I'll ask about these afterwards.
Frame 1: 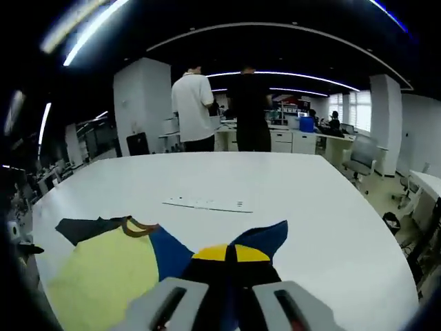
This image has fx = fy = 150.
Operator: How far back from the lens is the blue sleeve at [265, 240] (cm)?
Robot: roughly 12.7 centimeters
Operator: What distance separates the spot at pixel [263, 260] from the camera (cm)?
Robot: roughly 7.9 centimeters
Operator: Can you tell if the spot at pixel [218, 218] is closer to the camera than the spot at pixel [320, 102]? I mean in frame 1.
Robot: yes
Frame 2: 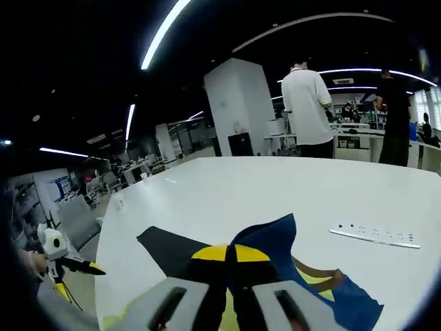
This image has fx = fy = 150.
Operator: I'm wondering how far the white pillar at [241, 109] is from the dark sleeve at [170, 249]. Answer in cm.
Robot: roughly 261.2 centimeters
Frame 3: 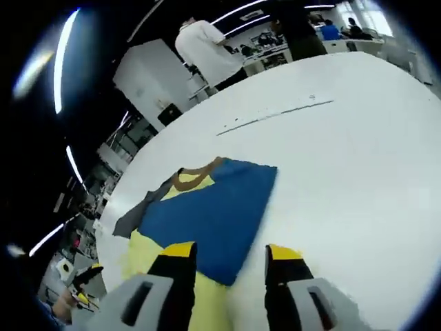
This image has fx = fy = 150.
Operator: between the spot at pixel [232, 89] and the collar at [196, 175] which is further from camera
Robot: the spot at pixel [232, 89]
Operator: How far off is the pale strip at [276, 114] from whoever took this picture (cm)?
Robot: roughly 28.4 centimeters
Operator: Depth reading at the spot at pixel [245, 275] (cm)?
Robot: roughly 12.2 centimeters
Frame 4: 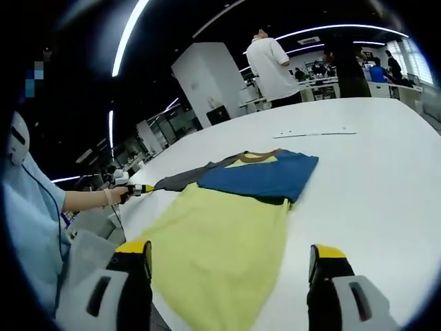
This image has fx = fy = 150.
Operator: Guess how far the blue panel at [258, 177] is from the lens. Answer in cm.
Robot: roughly 31.6 centimeters
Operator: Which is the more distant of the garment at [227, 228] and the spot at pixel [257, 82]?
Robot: the spot at pixel [257, 82]
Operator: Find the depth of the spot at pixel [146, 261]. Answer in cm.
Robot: roughly 7.3 centimeters
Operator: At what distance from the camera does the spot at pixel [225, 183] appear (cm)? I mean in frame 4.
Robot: roughly 36.3 centimeters
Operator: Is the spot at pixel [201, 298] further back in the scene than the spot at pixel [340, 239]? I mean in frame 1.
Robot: no
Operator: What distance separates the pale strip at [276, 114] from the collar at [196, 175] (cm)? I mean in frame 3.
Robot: roughly 21.3 centimeters
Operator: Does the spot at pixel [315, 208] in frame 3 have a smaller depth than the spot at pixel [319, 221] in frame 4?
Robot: yes
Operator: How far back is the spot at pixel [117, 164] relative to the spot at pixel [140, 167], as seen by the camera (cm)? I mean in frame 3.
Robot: roughly 346.7 centimeters
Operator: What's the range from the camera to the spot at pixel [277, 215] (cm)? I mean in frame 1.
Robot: roughly 36.7 centimeters
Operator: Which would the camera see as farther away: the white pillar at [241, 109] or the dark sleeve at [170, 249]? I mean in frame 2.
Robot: the white pillar
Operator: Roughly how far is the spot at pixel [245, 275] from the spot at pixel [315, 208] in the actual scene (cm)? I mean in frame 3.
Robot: roughly 10.0 centimeters
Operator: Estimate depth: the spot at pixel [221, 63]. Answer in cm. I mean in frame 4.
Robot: roughly 244.1 centimeters
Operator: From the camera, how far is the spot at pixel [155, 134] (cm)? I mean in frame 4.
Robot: roughly 513.0 centimeters
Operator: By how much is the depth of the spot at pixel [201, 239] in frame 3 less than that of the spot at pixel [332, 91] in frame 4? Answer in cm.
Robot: 272.0 centimeters
